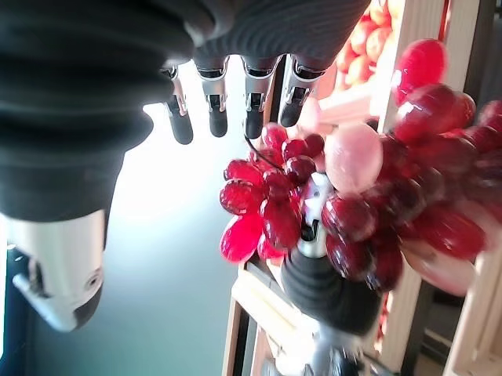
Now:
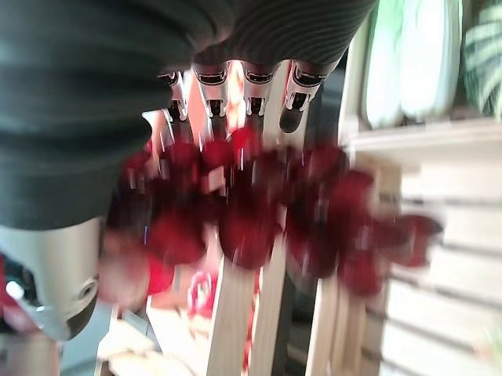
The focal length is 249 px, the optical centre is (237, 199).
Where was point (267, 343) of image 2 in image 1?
[402, 320]
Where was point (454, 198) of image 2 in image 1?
out of view
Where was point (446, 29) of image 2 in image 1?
out of view
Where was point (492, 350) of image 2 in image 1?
out of view
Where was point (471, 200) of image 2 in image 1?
out of view
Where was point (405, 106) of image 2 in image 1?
out of view
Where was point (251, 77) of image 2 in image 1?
moved
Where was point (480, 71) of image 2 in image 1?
out of view
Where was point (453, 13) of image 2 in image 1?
out of view
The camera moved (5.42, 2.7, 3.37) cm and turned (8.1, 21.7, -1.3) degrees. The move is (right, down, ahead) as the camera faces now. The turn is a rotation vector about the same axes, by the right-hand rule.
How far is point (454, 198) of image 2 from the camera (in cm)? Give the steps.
Match in image 1: out of view, so can't triangulate
Estimated depth ~ 42.6 cm
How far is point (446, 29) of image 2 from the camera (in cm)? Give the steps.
Match in image 1: out of view, so can't triangulate
Estimated depth ~ 37.2 cm
